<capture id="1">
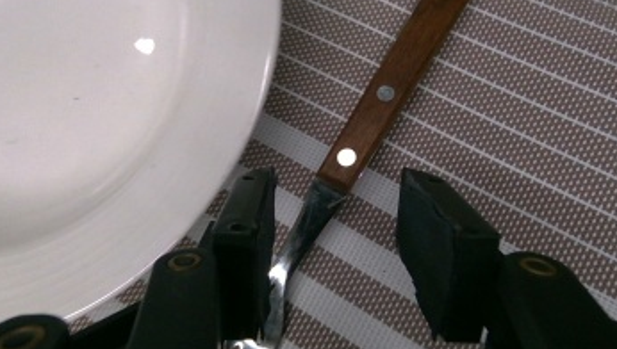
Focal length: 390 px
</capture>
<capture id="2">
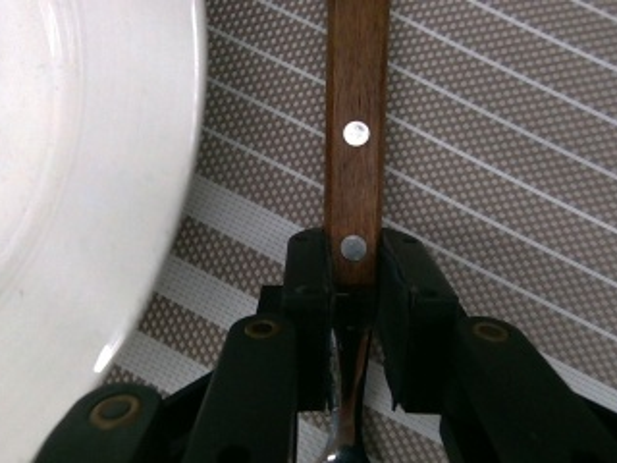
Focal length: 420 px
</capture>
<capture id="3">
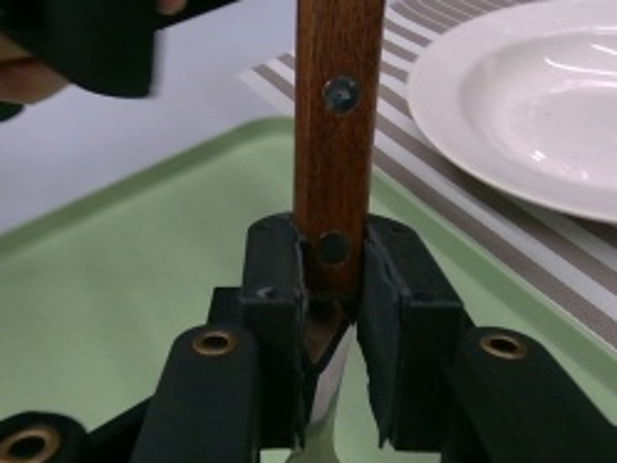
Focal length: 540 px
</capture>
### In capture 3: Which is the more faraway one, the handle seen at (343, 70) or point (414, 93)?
Point (414, 93)

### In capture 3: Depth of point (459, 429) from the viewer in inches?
2.8 inches

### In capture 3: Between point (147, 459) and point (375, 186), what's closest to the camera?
Point (147, 459)

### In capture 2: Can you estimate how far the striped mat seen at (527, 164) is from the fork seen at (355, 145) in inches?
2.2 inches

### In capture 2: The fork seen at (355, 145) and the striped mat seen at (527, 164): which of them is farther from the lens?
The striped mat

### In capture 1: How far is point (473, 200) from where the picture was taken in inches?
5.5 inches

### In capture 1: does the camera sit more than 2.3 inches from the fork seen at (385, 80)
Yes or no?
Yes

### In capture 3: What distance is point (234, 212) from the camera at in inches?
11.8 inches

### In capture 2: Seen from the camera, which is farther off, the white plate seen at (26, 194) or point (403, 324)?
The white plate seen at (26, 194)

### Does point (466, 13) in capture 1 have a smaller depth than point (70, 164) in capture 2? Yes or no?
No

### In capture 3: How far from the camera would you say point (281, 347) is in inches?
2.9 inches

